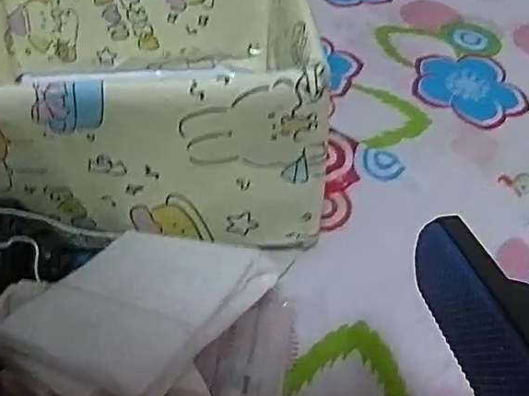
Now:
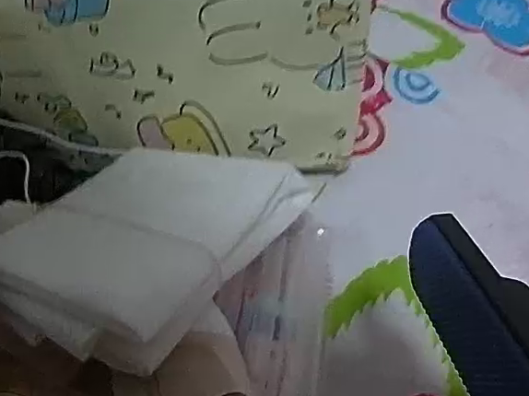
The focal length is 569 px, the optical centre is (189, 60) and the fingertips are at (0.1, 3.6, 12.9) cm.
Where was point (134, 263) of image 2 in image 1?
[126, 333]
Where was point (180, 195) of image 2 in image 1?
[164, 277]
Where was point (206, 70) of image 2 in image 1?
[187, 169]
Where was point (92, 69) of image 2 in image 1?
[90, 168]
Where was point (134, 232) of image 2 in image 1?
[125, 308]
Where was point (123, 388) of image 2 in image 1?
out of view
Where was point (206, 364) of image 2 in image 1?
out of view
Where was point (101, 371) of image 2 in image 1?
out of view
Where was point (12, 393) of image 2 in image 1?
out of view
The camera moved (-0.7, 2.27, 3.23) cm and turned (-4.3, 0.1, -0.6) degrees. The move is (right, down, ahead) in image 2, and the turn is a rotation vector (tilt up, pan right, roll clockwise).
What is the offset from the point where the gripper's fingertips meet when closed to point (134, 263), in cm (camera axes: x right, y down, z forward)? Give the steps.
In image 1: (126, 333)
Lens distortion: too large to triangulate
Depth by eye: about 13.6 cm
Right of the camera: about -1.4 cm
Down from the camera: about 5.1 cm
Offset = (right, down, depth) - fingertips = (-1.4, 5.1, 13.6) - (0.1, 3.6, 12.9) = (-1.5, 1.5, 0.7) cm
Would closing now pinch that exact spot? maybe
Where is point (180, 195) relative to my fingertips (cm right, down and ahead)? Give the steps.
In image 1: (164, 277)
Lens distortion: too large to triangulate
Depth by eye: about 16.7 cm
Right of the camera = (x - centre x) * depth / focal length = (180 - 189) * 16.7 / 569 = -0.3 cm
Down from the camera = (y - centre y) * depth / focal length = (195 - 60) * 16.7 / 569 = 4.0 cm
Offset = (right, down, depth) - fingertips = (-0.3, 4.0, 16.7) - (0.1, 3.6, 12.9) = (-0.4, 0.4, 3.8) cm
Would closing now pinch that exact spot? no
